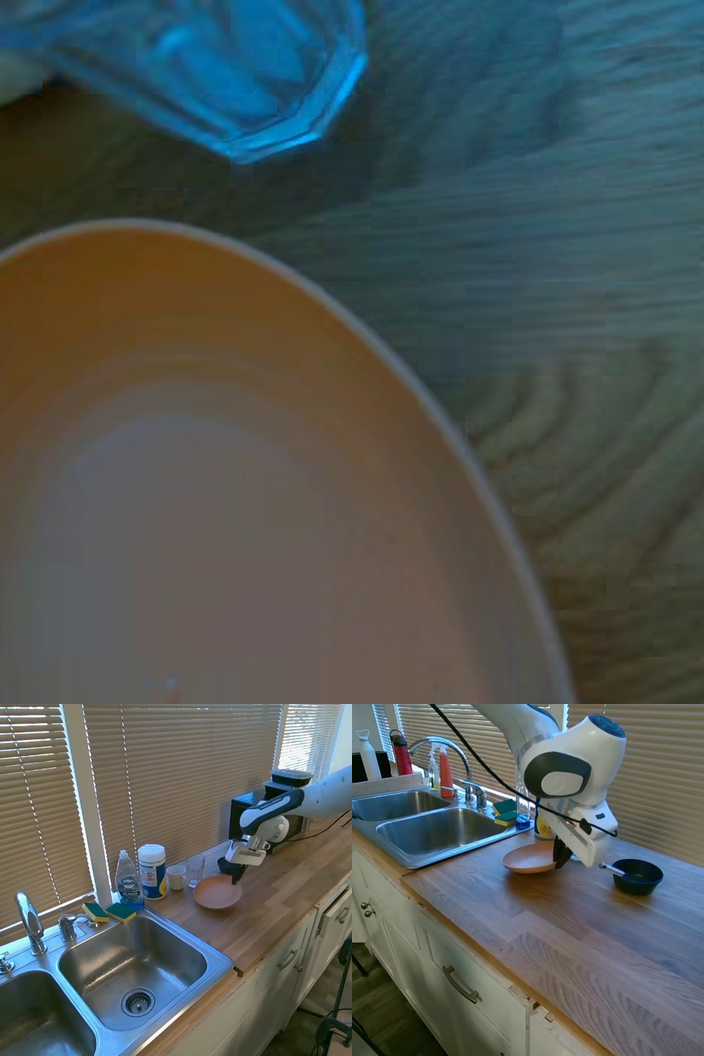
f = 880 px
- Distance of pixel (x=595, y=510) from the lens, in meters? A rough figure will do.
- Somewhere near 0.18 m.
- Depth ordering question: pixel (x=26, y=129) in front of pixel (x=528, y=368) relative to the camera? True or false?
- false
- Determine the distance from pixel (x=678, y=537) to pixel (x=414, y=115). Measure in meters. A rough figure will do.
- I'd say 0.11 m.
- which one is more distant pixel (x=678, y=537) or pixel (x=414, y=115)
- Pixel (x=414, y=115) sits farther back.
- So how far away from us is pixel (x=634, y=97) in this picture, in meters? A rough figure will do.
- Depth: 0.19 m.
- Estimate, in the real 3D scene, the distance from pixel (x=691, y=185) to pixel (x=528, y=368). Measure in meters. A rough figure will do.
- Close to 0.05 m.
